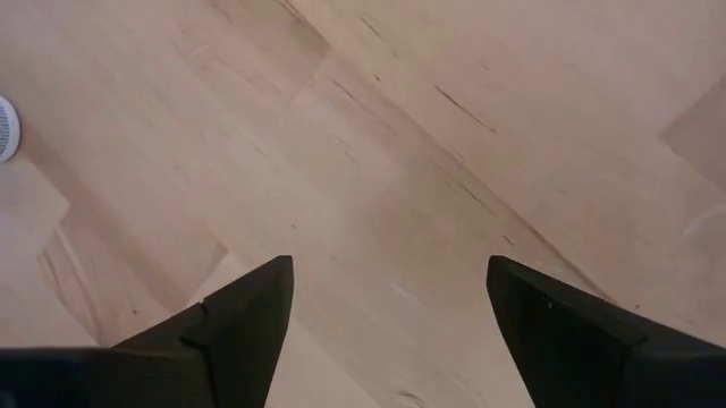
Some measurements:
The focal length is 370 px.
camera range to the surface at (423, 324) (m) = 0.142
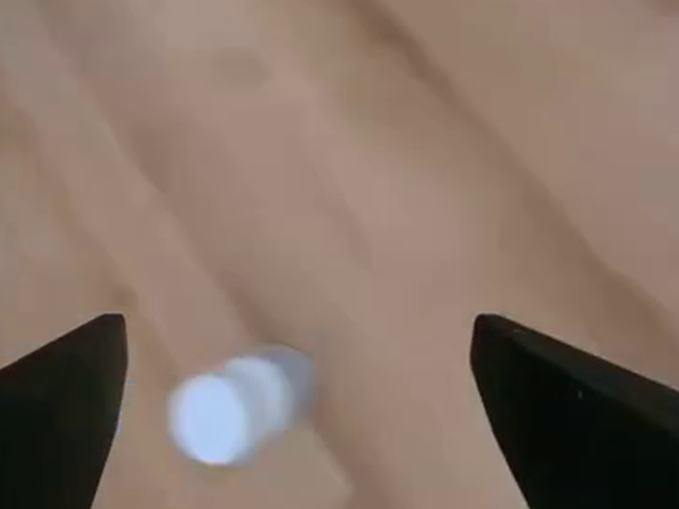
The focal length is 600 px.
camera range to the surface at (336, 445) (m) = 0.273
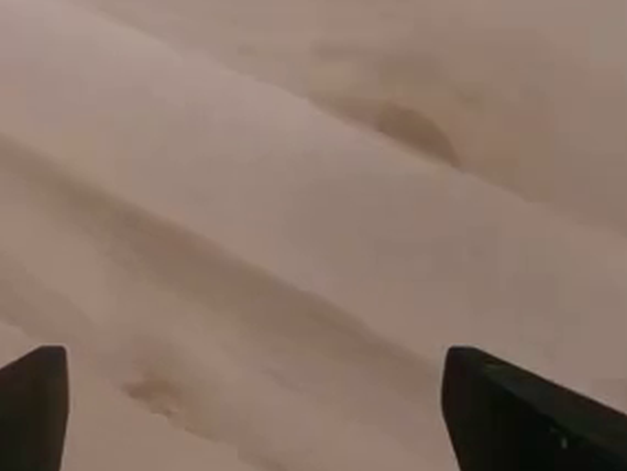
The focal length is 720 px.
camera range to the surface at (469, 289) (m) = 0.169
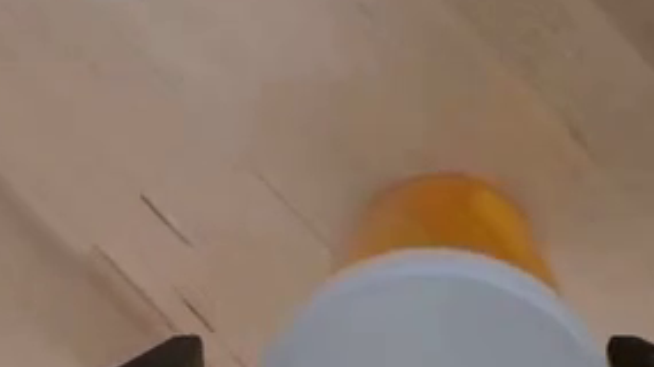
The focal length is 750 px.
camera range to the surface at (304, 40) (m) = 0.145
